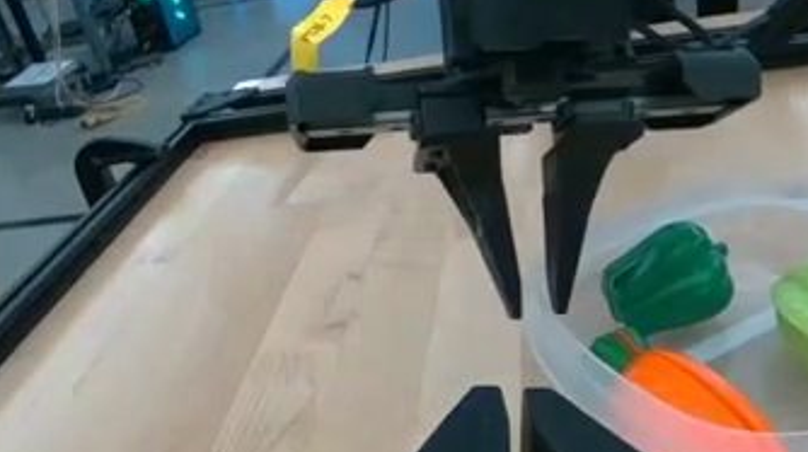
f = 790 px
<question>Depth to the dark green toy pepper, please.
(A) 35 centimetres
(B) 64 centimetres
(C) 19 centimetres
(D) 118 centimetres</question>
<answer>A</answer>
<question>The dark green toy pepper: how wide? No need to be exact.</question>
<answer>6 centimetres.</answer>
